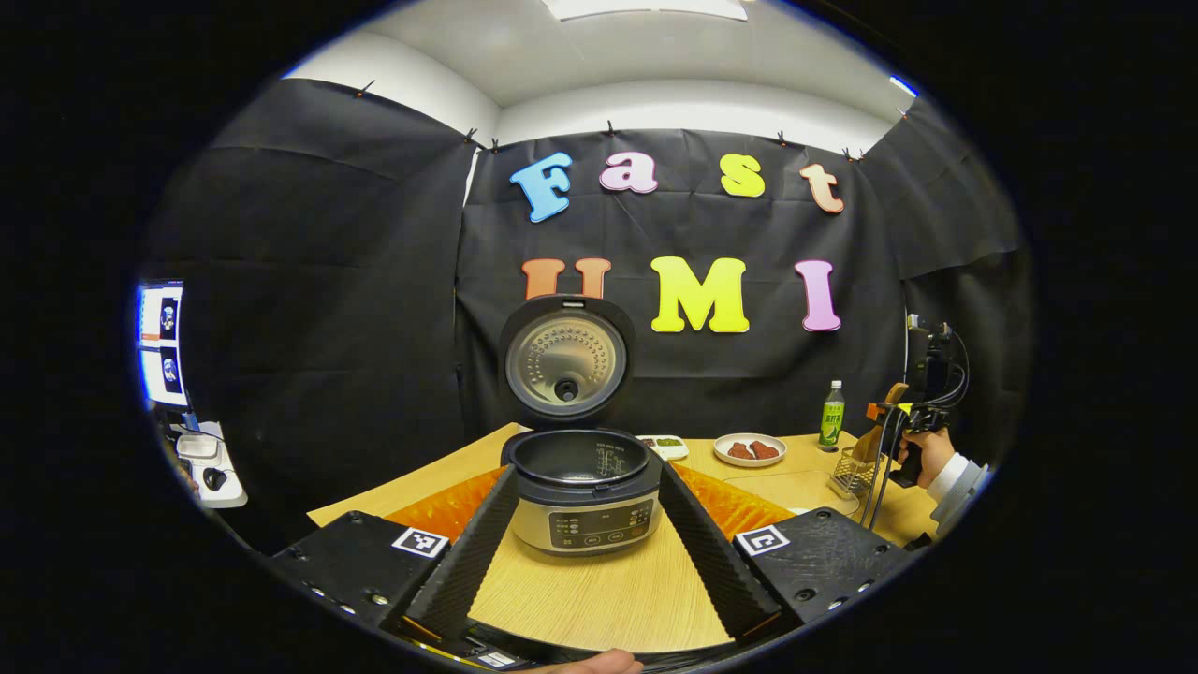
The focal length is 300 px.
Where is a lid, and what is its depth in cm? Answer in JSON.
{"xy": [567, 330], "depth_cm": 45.3}
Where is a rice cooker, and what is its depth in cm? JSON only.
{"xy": [559, 522], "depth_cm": 26.6}
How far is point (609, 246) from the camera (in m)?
0.940
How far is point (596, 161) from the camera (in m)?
0.956
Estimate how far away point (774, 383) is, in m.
0.853
